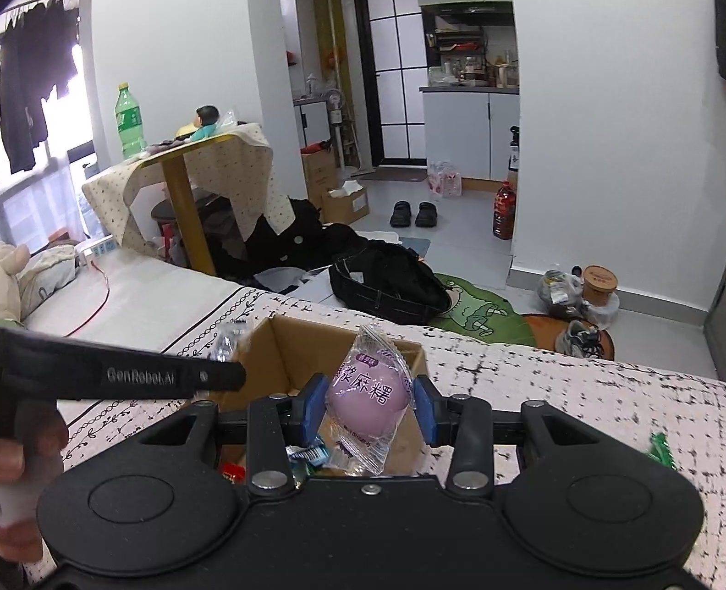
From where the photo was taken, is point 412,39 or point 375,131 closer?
point 412,39

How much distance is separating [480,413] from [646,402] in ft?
1.01

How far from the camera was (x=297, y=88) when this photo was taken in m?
2.52

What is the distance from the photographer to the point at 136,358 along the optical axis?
95 mm

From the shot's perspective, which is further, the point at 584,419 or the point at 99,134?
the point at 99,134

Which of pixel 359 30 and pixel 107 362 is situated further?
pixel 359 30

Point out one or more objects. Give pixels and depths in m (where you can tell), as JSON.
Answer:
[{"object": "green packet", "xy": [661, 449]}, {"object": "bag", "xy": [389, 281], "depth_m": 1.063}, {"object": "purple mochi packet", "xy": [368, 391], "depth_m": 0.127}]

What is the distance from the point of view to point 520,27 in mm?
763

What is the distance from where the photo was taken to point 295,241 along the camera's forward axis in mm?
1443

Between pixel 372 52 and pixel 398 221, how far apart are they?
1.92 meters

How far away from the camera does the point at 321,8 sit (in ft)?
7.58

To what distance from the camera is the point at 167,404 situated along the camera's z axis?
35.3cm

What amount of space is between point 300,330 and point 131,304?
0.49m

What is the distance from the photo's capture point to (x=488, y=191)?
86.36 inches

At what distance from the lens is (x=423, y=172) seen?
109.40 inches

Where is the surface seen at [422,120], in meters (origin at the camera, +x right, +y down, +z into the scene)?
(0.508, -1.518, 2.678)

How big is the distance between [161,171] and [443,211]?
1557 millimetres

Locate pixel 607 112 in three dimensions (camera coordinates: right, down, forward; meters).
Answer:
(0.778, -0.590, 0.769)
